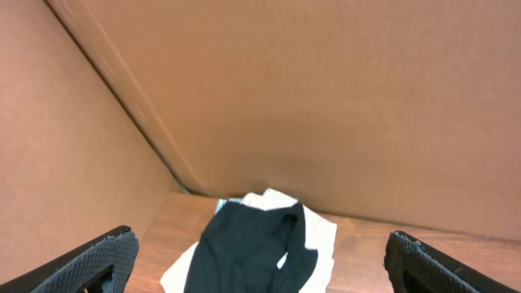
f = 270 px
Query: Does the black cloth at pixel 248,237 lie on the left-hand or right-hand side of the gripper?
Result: left
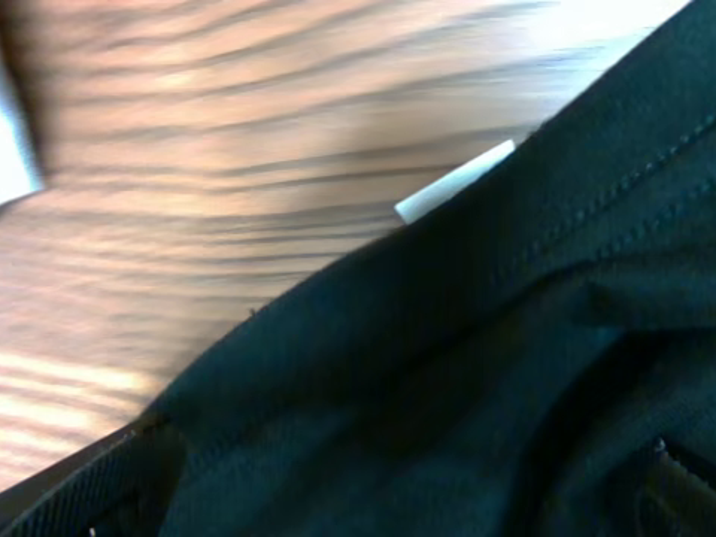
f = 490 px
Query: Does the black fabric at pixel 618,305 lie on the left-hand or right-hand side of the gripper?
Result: right
